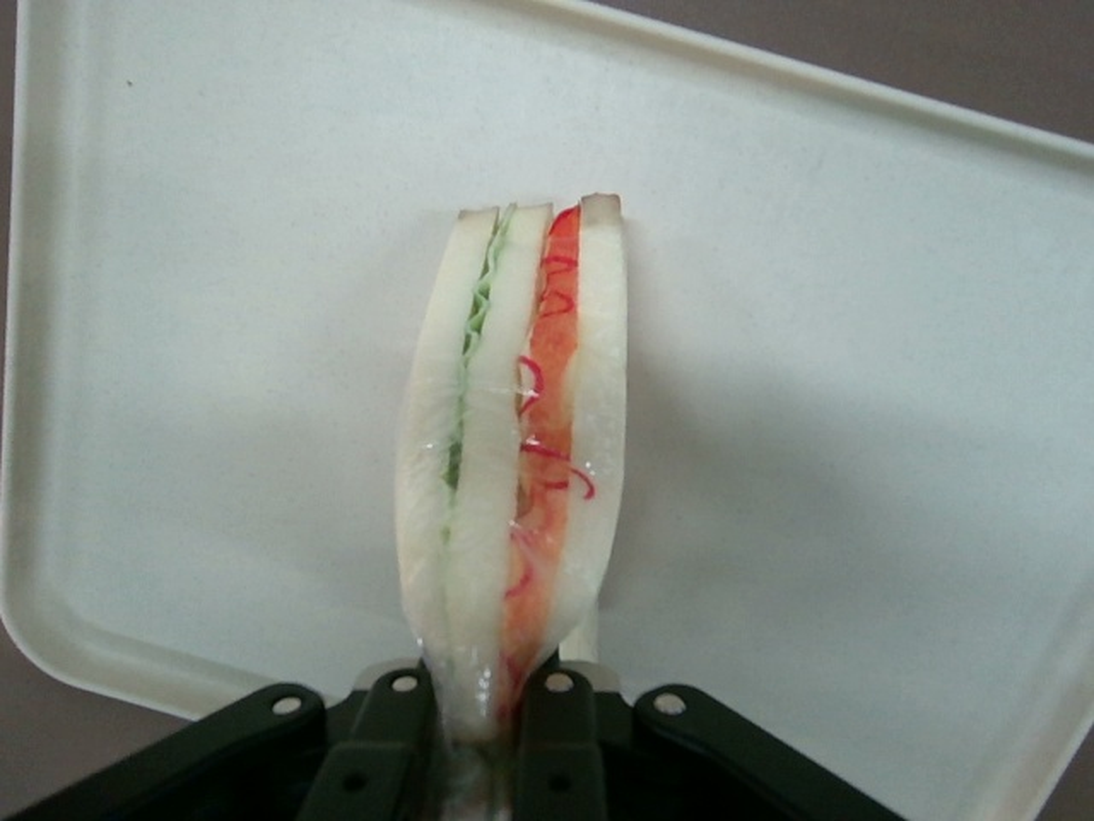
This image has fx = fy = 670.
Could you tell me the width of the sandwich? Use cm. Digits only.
4.5
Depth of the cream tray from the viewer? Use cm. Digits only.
21.8
